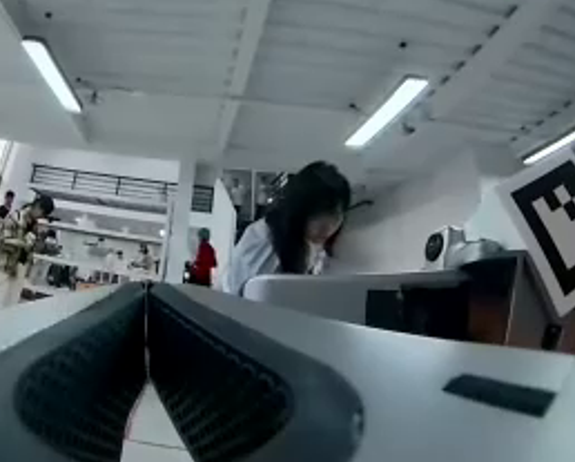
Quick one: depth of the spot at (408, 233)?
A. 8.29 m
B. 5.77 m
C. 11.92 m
B
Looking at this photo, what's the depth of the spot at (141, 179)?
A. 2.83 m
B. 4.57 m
B
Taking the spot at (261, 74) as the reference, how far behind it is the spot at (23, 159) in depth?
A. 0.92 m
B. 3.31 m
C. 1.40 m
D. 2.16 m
A
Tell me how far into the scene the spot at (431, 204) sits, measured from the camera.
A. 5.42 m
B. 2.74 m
A
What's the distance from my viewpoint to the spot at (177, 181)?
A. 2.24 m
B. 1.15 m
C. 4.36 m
C
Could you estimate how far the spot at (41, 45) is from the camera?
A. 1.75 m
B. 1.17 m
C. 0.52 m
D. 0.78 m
A
